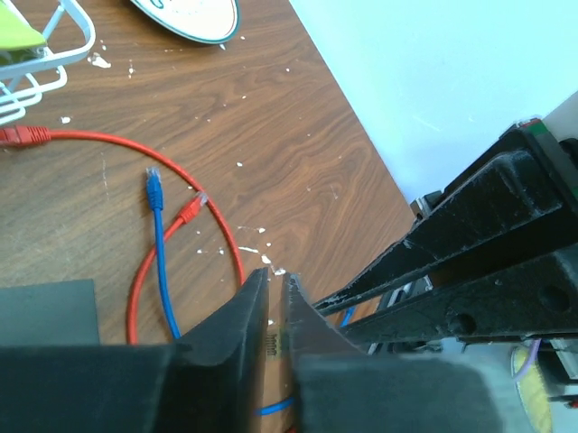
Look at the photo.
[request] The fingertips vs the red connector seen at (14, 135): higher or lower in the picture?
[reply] Lower
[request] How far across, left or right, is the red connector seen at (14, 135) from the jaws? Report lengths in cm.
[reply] Left 19.2 centimeters
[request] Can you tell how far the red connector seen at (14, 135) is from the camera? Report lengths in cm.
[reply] 25.0 centimeters
